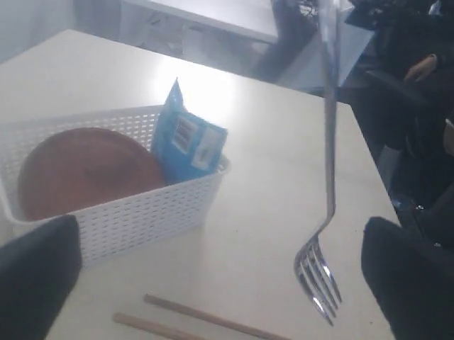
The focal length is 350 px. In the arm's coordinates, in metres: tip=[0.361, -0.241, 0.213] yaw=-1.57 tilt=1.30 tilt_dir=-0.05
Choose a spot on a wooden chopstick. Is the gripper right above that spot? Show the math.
Wooden chopstick: pixel (183, 309)
Where the gripper would land: below the picture
Error right in the picture ≈ 0.003 m
Error up in the picture ≈ 0.107 m
Picture right, in the arm's axes = (cos(yaw), sin(yaw)) = (cos(-1.57), sin(-1.57)) = (0.001, -1.000)
Picture up, in the arm's axes = (-sin(yaw), cos(yaw)) = (1.000, 0.001)
Move = error right · picture right + error up · picture up = 0.003 · (0.001, -1.000) + 0.107 · (1.000, 0.001) = (0.107, -0.003) m
Target = tip + move = (0.361, -0.241) + (0.107, -0.003) = (0.468, -0.244) m
Distance to move = √(0.107² + (-0.003)²) = 0.107 m
Lined up (within 0.02 m)? 0.107 ≥ 0.02, so no
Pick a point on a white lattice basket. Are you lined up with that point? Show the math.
White lattice basket: pixel (117, 226)
Where the gripper would land: below the picture
Error right in the picture ≈ -0.072 m
Error up in the picture ≈ 0.151 m
Picture right, in the arm's axes = (cos(yaw), sin(yaw)) = (cos(-1.57), sin(-1.57)) = (0.001, -1.000)
Picture up, in the arm's axes = (-sin(yaw), cos(yaw)) = (1.000, 0.001)
Move = error right · picture right + error up · picture up = -0.072 · (0.001, -1.000) + 0.151 · (1.000, 0.001) = (0.151, 0.072) m
Target = tip + move = (0.361, -0.241) + (0.151, 0.072) = (0.512, -0.169) m
Distance to move = √(0.151² + 0.072²) = 0.167 m
Lined up (within 0.02 m)? 0.167 ≥ 0.02, so no
